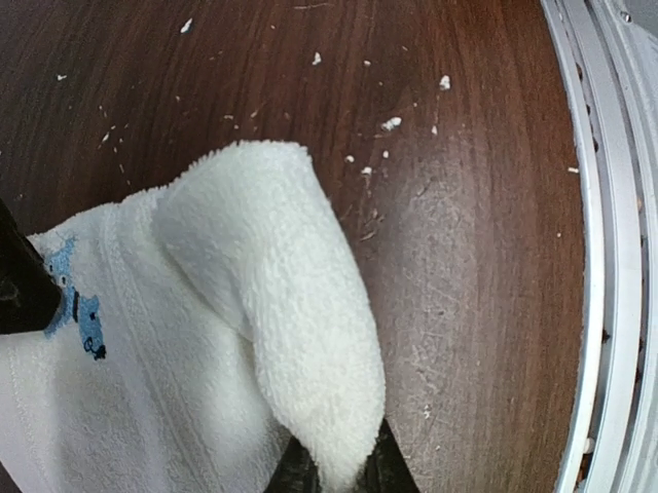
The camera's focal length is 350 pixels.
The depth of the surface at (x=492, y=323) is 0.115 metres.
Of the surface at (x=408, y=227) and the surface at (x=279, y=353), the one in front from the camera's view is the surface at (x=279, y=353).
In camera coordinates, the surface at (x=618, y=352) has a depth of 0.118 metres.
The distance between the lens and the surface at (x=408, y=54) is 0.127 metres.
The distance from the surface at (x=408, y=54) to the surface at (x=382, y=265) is 0.090 metres.
